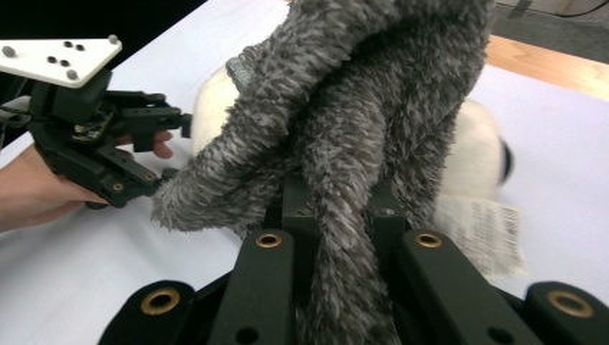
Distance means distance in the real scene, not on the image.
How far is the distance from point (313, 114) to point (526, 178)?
0.24 meters

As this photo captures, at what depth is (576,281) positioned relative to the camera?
0.21 meters

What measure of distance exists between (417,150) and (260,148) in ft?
0.19

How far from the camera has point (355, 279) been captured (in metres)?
0.07

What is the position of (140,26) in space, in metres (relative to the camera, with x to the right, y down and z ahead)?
(-0.294, -0.261, 0.556)

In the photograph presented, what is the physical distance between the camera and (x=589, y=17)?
47.26 inches

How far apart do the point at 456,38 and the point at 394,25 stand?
0.02 m

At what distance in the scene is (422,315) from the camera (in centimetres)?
6.1

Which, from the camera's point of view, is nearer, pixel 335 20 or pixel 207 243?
pixel 335 20

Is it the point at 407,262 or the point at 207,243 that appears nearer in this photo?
the point at 407,262

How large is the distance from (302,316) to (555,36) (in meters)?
1.58

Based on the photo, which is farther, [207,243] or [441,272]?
[207,243]

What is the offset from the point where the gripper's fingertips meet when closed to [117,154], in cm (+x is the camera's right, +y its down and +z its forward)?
(-15.1, -2.0, 12.5)

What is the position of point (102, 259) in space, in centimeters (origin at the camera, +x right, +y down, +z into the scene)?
(-19.3, 8.4, 29.7)

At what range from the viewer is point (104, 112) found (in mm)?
248

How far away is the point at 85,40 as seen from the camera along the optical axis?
21.2 cm

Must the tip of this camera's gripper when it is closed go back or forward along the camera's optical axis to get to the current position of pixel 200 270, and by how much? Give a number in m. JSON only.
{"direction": "forward", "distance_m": 0.158}

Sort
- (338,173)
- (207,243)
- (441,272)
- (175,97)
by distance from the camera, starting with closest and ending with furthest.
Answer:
(441,272)
(338,173)
(207,243)
(175,97)

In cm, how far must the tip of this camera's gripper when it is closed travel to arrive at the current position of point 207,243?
20.4

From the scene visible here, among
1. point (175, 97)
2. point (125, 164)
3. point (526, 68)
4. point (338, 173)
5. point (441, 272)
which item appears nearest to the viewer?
point (441, 272)

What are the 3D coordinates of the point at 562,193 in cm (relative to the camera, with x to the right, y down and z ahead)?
(20.2, 1.7, 24.2)

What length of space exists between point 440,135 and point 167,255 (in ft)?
0.86

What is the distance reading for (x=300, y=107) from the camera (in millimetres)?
88

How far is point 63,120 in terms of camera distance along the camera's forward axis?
8.67 inches

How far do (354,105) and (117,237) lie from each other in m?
0.31

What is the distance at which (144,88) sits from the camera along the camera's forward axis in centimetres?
42.0

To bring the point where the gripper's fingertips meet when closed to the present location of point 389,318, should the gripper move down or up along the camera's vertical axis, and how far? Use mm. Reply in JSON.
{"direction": "down", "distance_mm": 28}
